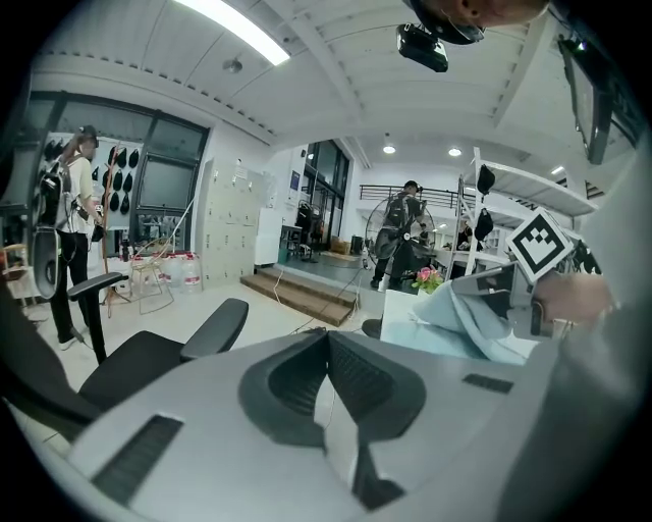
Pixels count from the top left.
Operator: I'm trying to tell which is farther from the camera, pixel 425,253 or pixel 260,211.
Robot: pixel 260,211
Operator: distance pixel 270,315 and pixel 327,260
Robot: 252 cm
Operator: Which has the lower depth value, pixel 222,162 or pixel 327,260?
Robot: pixel 222,162
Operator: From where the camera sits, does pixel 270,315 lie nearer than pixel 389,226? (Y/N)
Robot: N
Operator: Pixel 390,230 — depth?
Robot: 138 cm
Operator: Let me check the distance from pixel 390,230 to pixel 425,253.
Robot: 42 cm
